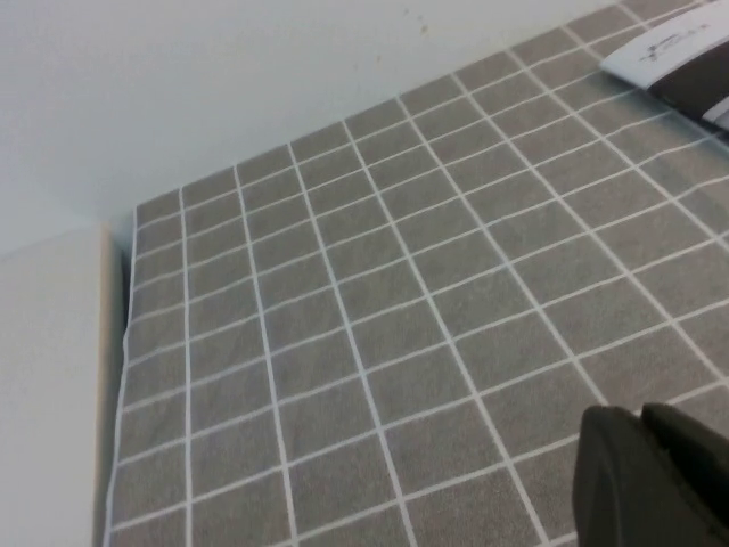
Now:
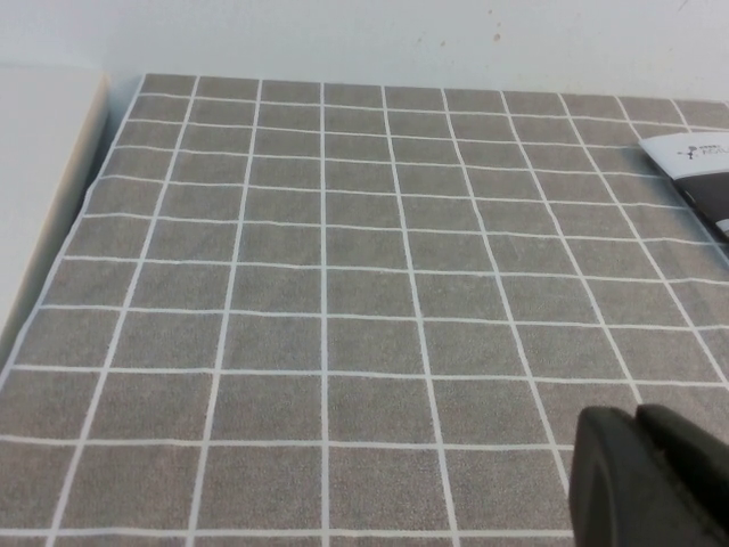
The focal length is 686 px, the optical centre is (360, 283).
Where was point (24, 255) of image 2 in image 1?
[90, 426]
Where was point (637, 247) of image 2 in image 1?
[634, 176]
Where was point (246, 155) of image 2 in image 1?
[245, 246]
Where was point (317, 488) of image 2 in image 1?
out of view
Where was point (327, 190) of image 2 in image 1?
[327, 248]
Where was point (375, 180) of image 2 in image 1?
[366, 218]
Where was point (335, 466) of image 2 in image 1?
[416, 519]
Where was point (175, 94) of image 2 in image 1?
[167, 214]
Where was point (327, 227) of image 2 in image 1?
[338, 284]
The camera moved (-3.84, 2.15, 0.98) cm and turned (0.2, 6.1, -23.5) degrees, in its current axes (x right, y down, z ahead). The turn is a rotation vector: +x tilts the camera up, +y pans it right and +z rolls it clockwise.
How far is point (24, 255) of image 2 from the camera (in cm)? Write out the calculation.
In image 1: (90, 426)
Lens distortion: small
Corrected for the turn = (90, 426) rotated by (-0.2, -6.1, 23.5) degrees = (-35, 295)
Parallax in x = -35 - 24 = -59 px
Pixels from centre = -35 - 360 = -395 px
Depth = (focal length × move right - pixels from centre × move ahead) / parallax = (686 × (-3.84) - (-395) × 0.98) / (-59) = (-2634.24 - (-387.1)) / (-59) = -2247.14 / (-59) = 38.1 cm
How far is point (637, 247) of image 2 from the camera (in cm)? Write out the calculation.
In image 1: (634, 176)
Lens distortion: small
Corrected for the turn = (634, 176) rotated by (-0.2, -6.1, 23.5) degrees = (573, 282)
Parallax in x = 573 - 637 = -64 px
Pixels from centre = 573 - 360 = 213 px
Depth = (focal length × move right - pixels from centre × move ahead) / parallax = (686 × (-3.84) - 213 × 0.98) / (-64) = (-2634.24 - 208.74) / (-64) = -2842.98 / (-64) = 44.4 cm
